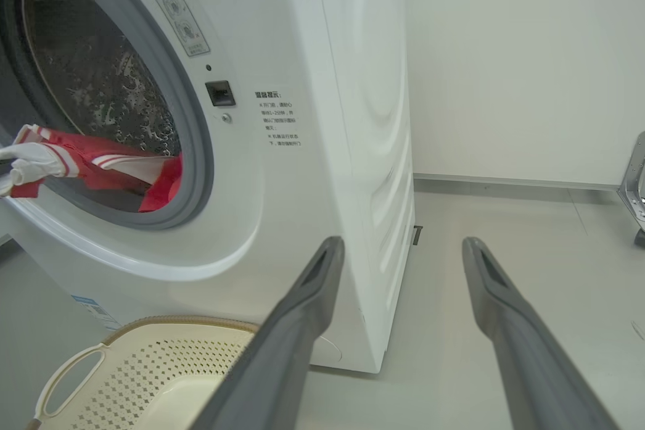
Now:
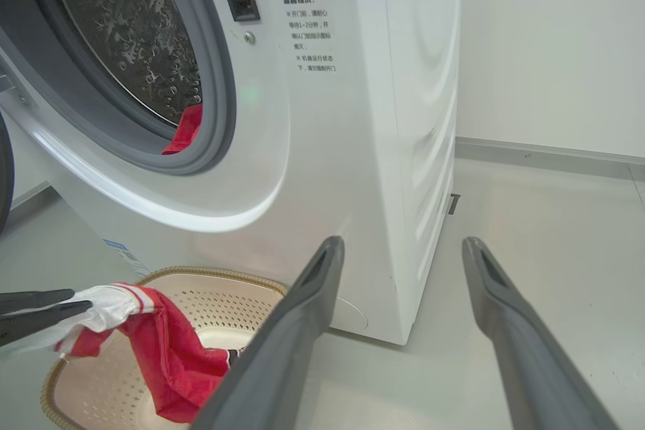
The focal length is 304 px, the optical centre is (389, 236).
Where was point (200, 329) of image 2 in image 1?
[174, 379]
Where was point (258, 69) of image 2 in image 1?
[233, 141]
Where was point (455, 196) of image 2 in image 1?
[418, 227]
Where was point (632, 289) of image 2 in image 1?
[578, 300]
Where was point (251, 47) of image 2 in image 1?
[228, 125]
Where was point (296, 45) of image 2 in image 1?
[267, 127]
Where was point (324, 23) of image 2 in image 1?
[290, 112]
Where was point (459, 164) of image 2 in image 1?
[419, 197]
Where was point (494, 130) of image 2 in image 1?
[447, 167]
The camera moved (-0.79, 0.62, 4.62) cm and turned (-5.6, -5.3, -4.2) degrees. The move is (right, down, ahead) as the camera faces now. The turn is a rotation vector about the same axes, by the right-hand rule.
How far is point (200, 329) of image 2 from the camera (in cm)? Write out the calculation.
In image 1: (174, 379)
Lens distortion: too large to triangulate
Depth: about 52.6 cm
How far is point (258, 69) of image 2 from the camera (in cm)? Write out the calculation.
In image 1: (233, 141)
Lens distortion: small
Without the rotation = (233, 141) rotated by (5.6, 5.3, 4.2) degrees = (270, 102)
Disparity in y = 102 - 69 = 33 px
Pixels from centre = 102 - 236 = -134 px
Depth = (focal length * move down - pixels from centre * move ahead) / disparity = (304 * 0.62 - (-134) * 4.62) / 33 = (188.48 - (-619.08)) / 33 = 807.56 / 33 = 24.5 cm
